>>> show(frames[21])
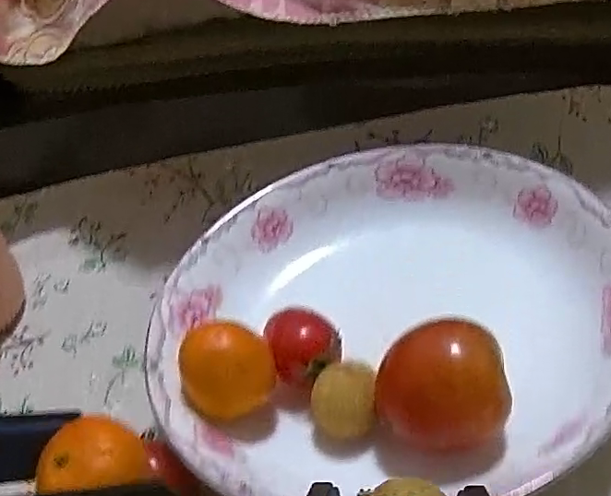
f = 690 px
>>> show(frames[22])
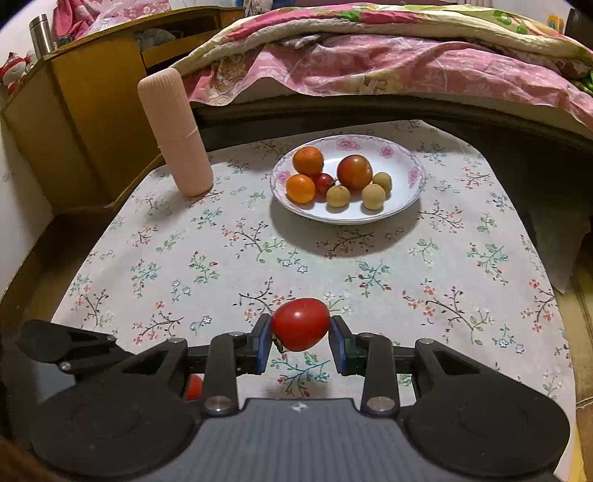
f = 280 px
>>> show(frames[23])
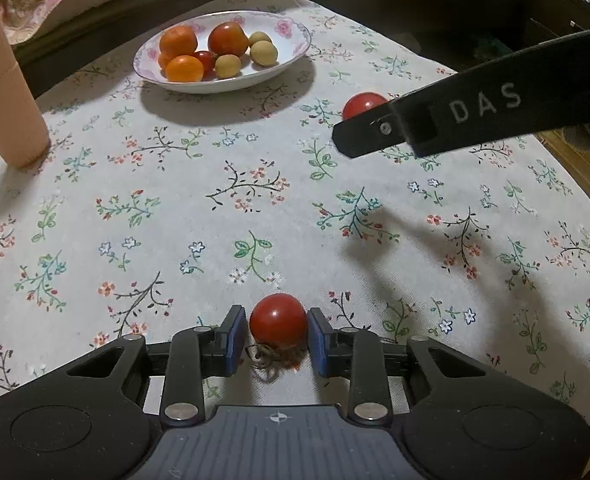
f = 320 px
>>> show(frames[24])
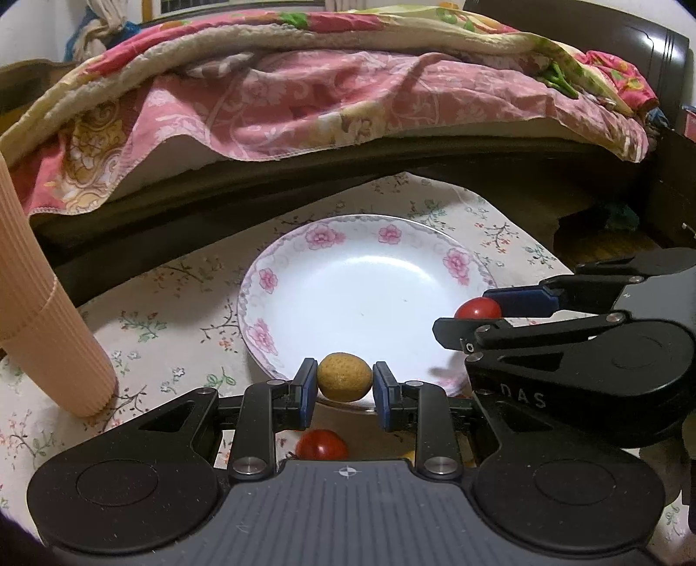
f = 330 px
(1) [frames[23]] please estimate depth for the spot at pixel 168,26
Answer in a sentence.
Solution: I'd say 32.1 cm.
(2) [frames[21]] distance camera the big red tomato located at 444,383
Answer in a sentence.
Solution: It's roughly 19.6 cm from the lens.
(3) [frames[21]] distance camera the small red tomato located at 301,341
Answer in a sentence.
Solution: It's 23.9 cm away.
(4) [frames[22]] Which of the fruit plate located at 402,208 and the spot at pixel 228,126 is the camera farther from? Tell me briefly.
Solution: Farther: the spot at pixel 228,126
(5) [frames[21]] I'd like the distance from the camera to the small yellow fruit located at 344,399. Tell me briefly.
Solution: Maybe 22.4 cm.
